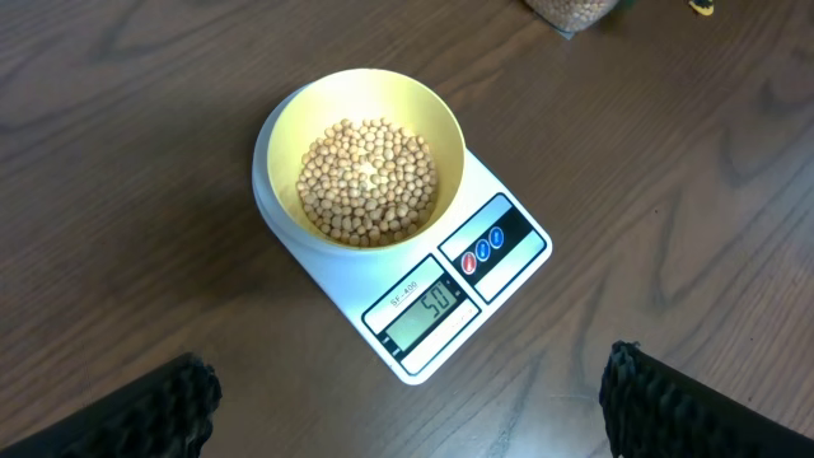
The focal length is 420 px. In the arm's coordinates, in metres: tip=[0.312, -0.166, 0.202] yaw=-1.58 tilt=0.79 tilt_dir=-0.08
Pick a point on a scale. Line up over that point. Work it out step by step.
Scale: at (490, 242)
Going straight down, the gripper lands at: (386, 373)
Gap right in the image ≈ 0.073 m
Gap up in the image ≈ 0.094 m
Image right, in the arm's axes = (cos(yaw), sin(yaw)) = (cos(-1.58), sin(-1.58)) = (-0.009, -1.000)
Image up, in the arm's axes = (-sin(yaw), cos(yaw)) = (1.000, -0.009)
Move = gap right × image right + gap up × image up = 0.073 × (-0.009, -1.000) + 0.094 × (1.000, -0.009) = (0.093, -0.074) m
New position = tip + move = (0.312, -0.166) + (0.093, -0.074) = (0.405, -0.240) m
Distance to move = √(0.093² + (-0.074)²) = 0.119 m
Lined up to begin with (within 0.02 m)? 0.119 ≥ 0.02, so no
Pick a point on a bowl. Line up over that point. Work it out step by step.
Bowl: at (363, 92)
Going straight down, the gripper lands at: (386, 373)
Gap right in the image ≈ -0.024 m
Gap up in the image ≈ 0.181 m
Image right, in the arm's axes = (cos(yaw), sin(yaw)) = (cos(-1.58), sin(-1.58)) = (-0.009, -1.000)
Image up, in the arm's axes = (-sin(yaw), cos(yaw)) = (1.000, -0.009)
Move = gap right × image right + gap up × image up = -0.024 × (-0.009, -1.000) + 0.181 × (1.000, -0.009) = (0.181, 0.022) m
New position = tip + move = (0.312, -0.166) + (0.181, 0.022) = (0.493, -0.144) m
Distance to move = √(0.181² + 0.022²) = 0.182 m
Lined up to begin with (within 0.02 m)? 0.182 ≥ 0.02, so no
